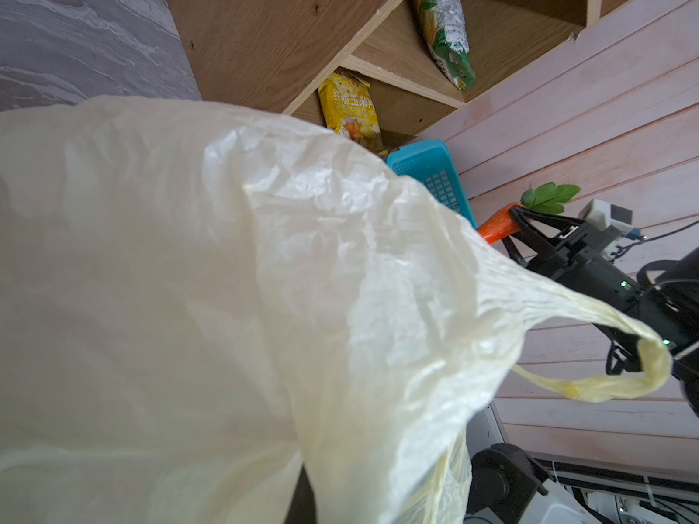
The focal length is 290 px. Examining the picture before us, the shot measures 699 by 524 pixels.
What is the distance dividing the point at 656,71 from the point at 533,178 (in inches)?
7.15

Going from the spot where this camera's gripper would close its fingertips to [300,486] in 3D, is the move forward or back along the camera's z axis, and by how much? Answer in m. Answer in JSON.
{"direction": "back", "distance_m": 0.026}

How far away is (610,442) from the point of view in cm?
60.8

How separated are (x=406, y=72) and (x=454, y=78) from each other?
14.3 centimetres

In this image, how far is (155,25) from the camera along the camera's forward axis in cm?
29.9

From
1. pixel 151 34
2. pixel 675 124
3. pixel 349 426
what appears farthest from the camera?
pixel 675 124

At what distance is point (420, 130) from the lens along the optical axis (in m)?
0.503

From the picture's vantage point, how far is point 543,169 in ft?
1.802

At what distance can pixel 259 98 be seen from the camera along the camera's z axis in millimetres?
271

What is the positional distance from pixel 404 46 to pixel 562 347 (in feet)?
1.944

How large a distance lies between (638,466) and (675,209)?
1.495ft

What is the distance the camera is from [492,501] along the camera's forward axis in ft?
1.217

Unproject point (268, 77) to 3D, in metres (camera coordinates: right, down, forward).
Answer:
(-0.073, -0.151, 0.258)

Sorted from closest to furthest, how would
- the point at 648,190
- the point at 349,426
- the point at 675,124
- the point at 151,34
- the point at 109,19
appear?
1. the point at 349,426
2. the point at 109,19
3. the point at 151,34
4. the point at 675,124
5. the point at 648,190

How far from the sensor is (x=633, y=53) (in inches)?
18.07

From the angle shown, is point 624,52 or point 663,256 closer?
point 624,52

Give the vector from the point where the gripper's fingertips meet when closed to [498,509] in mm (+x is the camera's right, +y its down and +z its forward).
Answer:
(191, 233, 277)

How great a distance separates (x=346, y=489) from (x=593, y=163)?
628 mm

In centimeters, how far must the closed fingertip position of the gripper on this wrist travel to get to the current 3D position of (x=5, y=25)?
35.4

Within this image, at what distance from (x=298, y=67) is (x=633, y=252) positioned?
591 millimetres

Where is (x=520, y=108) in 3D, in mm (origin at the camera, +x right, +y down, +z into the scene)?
(294, -249, 543)

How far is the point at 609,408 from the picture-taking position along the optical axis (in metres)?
0.593

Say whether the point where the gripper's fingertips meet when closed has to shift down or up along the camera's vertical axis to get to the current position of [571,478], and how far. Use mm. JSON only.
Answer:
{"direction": "down", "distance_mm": 367}

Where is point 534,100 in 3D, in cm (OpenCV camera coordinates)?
(31.0, -25.5, 53.0)

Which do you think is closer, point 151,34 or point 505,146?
point 151,34

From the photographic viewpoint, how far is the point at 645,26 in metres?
0.447
